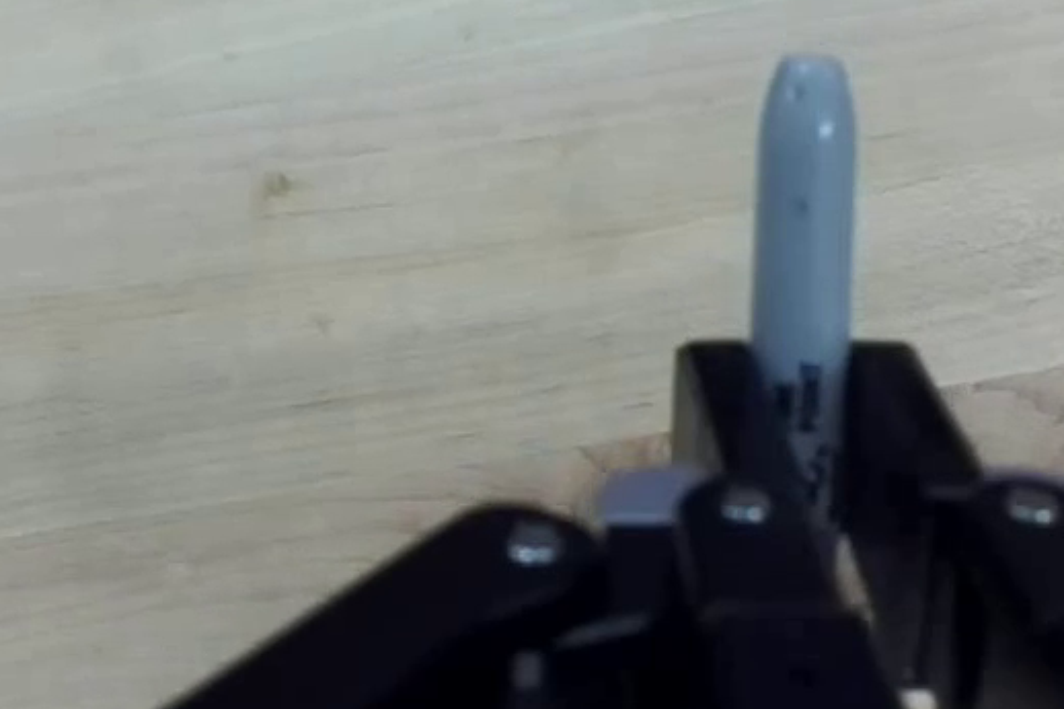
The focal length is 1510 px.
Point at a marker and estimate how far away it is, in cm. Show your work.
Pixel: (812, 171)
Endpoints: (753, 286), (852, 289)
Size in the image = √((852 - 753)² + (289 - 286)²) = 99 px
Real size ≈ 1.1 cm
Distance from the camera = focal length · real size / size in the image = 1510 · 1.1 / 99 = 16.8 cm
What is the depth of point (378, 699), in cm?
10.1
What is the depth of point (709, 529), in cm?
12.4
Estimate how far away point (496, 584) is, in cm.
11.5
